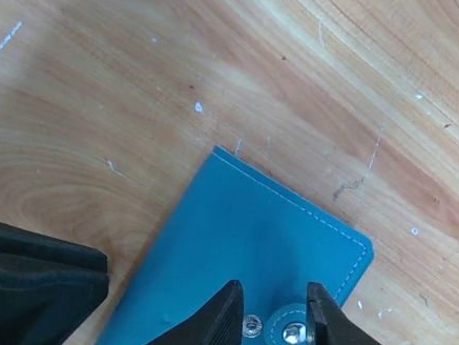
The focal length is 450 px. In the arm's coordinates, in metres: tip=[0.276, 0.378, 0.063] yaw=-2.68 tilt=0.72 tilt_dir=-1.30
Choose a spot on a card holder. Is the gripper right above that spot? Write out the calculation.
Card holder: pixel (246, 232)
Going straight down, the gripper lands at: (267, 275)
Error right in the picture ≈ -0.008 m
Error up in the picture ≈ 0.016 m
Picture right, in the arm's axes = (cos(yaw), sin(yaw)) = (cos(-2.68), sin(-2.68)) = (-0.895, -0.445)
Picture up, in the arm's axes = (-sin(yaw), cos(yaw)) = (0.445, -0.895)
Move = error right × picture right + error up × picture up = -0.008 × (-0.895, -0.445) + 0.016 × (0.445, -0.895) = (0.014, -0.011) m
New position = tip + move = (0.276, 0.378) + (0.014, -0.011) = (0.290, 0.367) m
Distance to move = √(0.014² + (-0.011)²) = 0.018 m
Lined up (within 0.02 m)? 0.018 < 0.02, so yes
